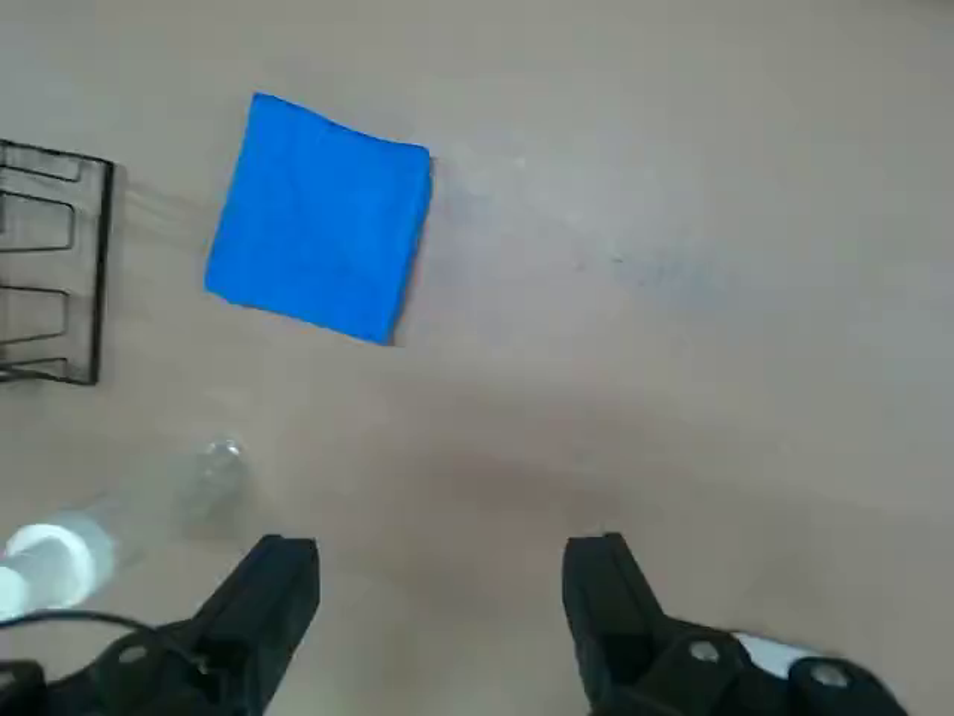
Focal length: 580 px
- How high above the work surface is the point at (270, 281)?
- Its height is 3.3 cm.
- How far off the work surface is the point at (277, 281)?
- Its height is 3.3 cm.
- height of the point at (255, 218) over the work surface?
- It's 3.1 cm up.
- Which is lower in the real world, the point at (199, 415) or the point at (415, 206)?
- It's the point at (199, 415).
